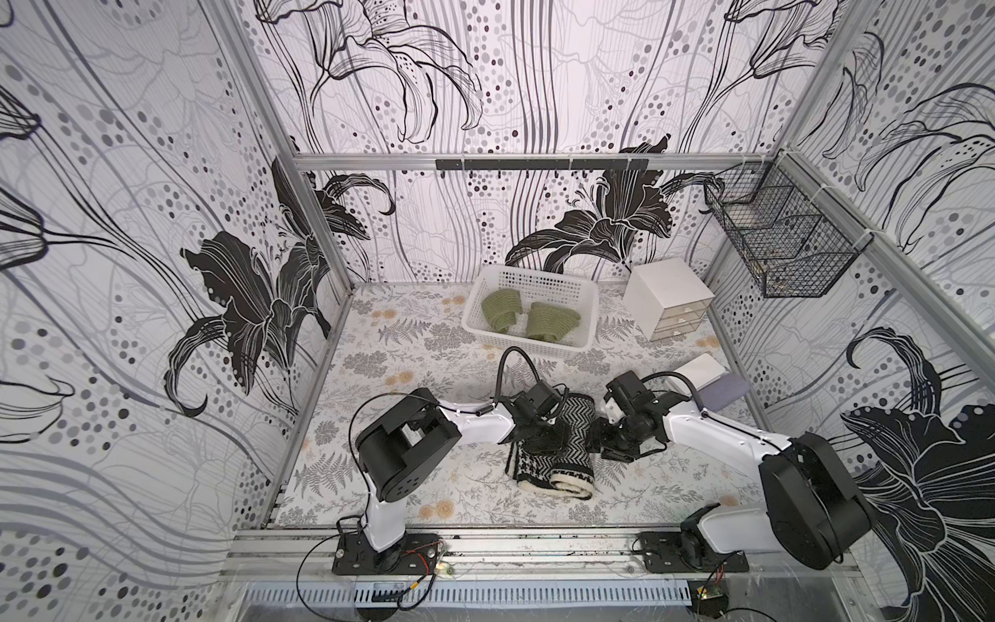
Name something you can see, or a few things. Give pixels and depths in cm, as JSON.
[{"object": "white plastic laundry basket", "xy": [559, 311], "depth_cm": 105.3}, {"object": "white mini drawer cabinet", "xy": [666, 298], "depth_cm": 99.9}]
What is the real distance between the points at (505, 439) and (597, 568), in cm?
34.0
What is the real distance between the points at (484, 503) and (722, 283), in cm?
97.6
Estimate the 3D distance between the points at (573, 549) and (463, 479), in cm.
27.0
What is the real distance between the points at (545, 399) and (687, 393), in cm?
42.1
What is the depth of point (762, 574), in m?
0.72
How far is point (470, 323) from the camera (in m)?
1.04
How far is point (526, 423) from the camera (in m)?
0.70
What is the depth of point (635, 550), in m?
0.75
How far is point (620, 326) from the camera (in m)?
1.12
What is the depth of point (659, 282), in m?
1.04
